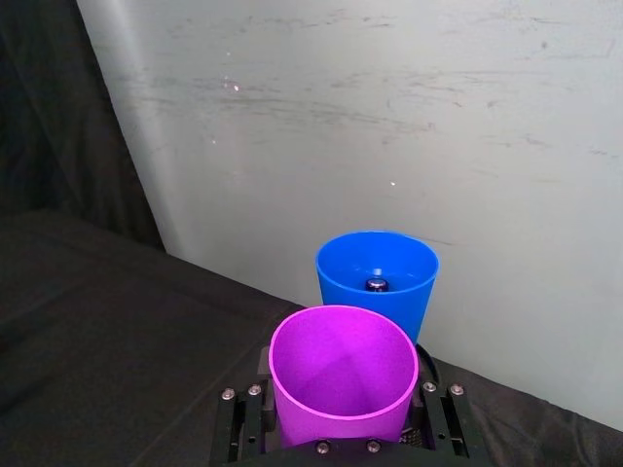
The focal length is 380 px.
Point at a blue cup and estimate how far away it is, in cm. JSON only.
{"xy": [355, 262], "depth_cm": 22.6}
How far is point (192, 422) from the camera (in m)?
0.314
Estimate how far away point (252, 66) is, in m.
0.671
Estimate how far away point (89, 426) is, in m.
0.315
